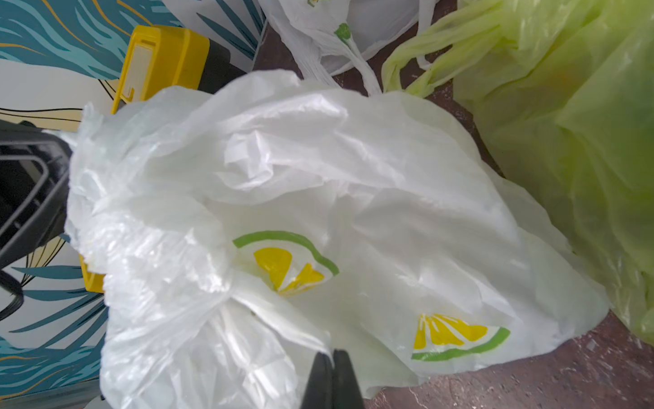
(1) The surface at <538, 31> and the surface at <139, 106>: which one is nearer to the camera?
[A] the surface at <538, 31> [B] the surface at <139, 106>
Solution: B
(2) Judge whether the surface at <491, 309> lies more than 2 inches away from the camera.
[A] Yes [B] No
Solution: A
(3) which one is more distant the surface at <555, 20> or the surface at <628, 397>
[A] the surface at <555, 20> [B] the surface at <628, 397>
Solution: B
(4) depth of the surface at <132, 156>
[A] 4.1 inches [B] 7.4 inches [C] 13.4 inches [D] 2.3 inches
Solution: A
